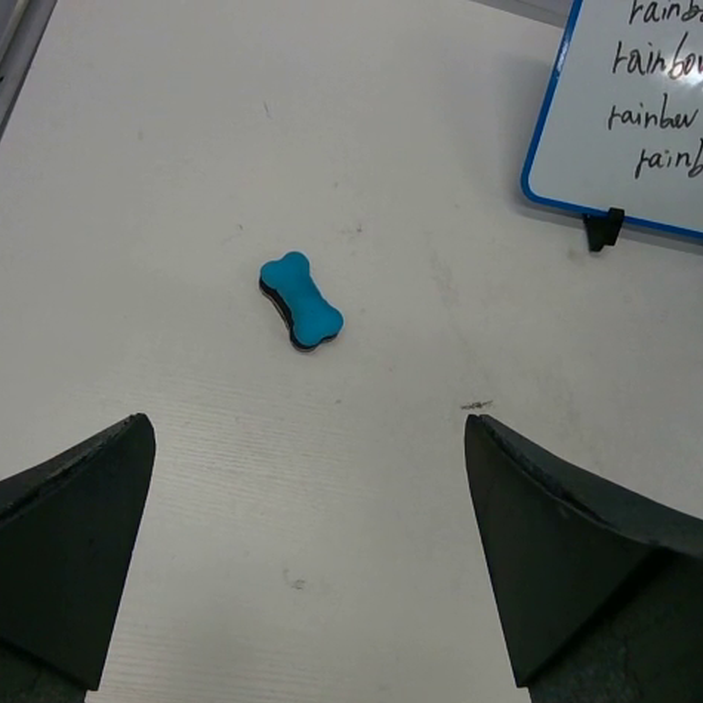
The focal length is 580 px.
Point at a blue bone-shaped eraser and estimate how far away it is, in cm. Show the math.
Pixel: (311, 318)
Endpoints: (277, 260), (324, 341)
Size in pixels = sqrt((324 - 277)^2 + (341 - 260)^2) = 94 px
Real size ≈ 7.0 cm
Distance from the camera = focal length * real size / size in pixels = 580 * 7.0 / 94 = 43.2 cm
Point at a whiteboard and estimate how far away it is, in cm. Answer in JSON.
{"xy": [674, 119], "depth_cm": 47.0}
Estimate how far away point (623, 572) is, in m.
0.069
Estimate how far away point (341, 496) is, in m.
0.411
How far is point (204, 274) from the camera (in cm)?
44.1
